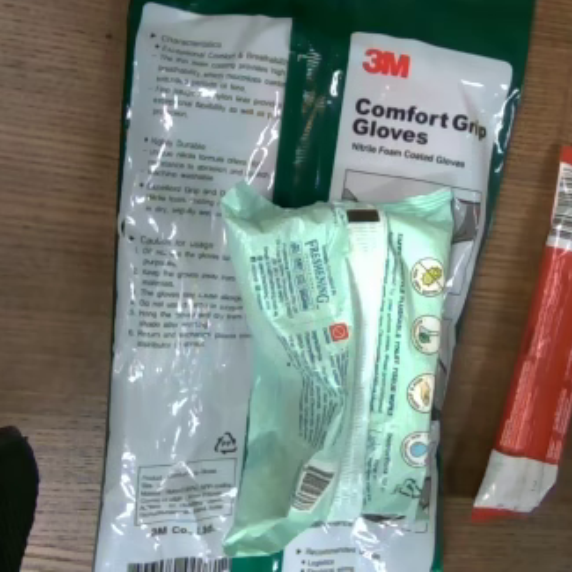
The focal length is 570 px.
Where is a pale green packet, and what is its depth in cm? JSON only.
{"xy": [337, 261], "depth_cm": 18.0}
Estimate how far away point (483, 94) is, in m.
0.21
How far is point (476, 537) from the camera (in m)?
0.24
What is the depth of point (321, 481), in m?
0.18
